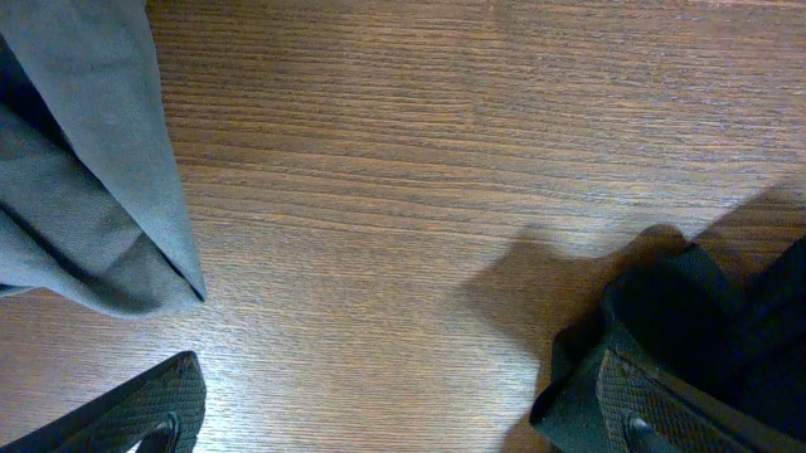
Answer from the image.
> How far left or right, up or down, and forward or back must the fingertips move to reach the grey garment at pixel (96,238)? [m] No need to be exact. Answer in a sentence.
Travel 0.10 meters left, 0.01 meters up and 0.04 meters forward.
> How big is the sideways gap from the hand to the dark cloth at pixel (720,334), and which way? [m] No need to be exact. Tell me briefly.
Approximately 0.15 meters right.
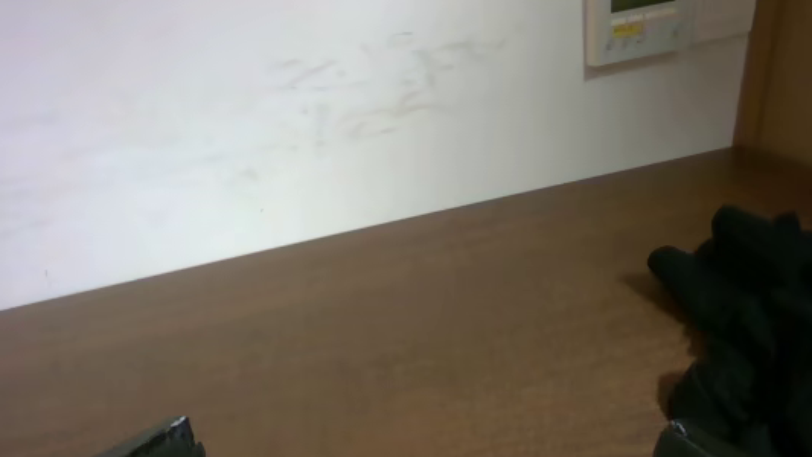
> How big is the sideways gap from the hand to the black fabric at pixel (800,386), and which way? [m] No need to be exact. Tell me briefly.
Approximately 0.20 meters right.
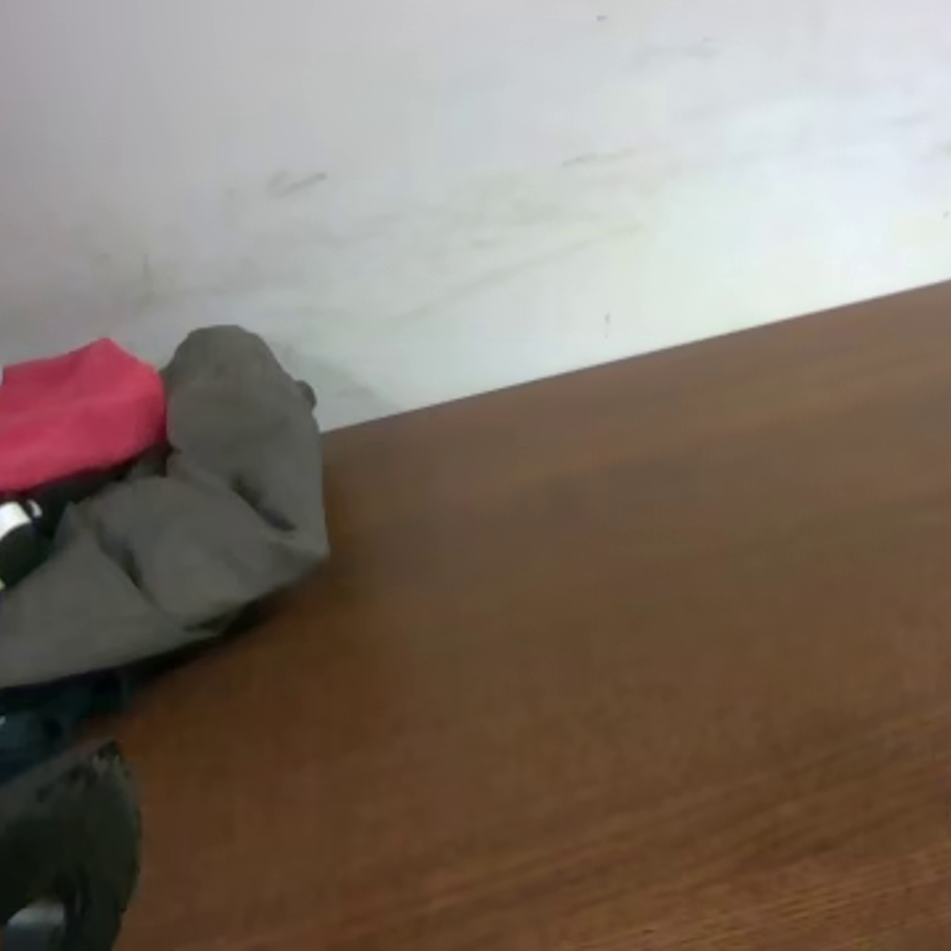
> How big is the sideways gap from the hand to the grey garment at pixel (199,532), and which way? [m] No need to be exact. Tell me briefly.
Approximately 0.16 meters left.
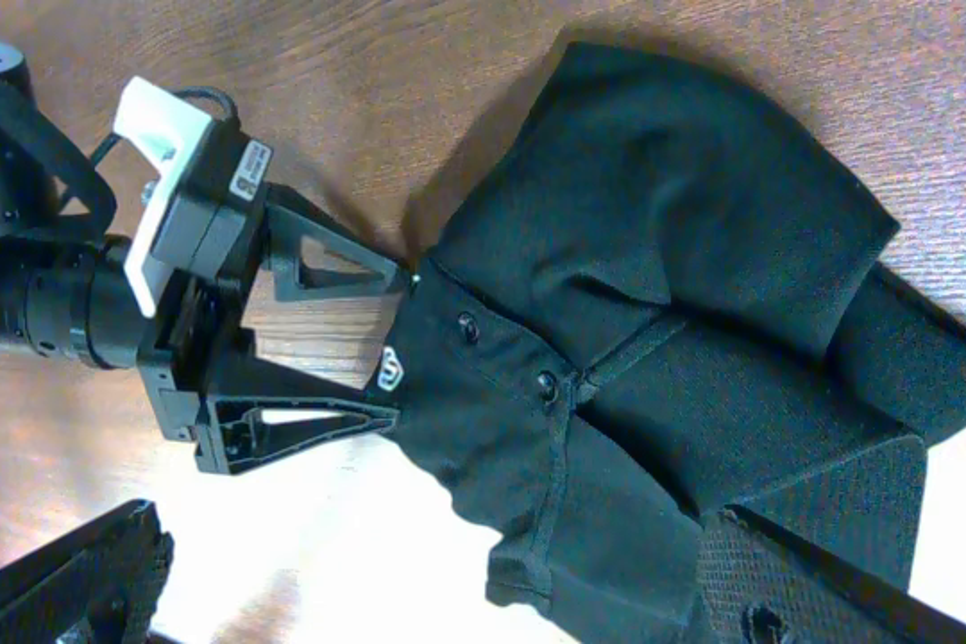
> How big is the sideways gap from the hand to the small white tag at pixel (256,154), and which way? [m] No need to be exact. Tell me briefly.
Approximately 0.06 meters left.
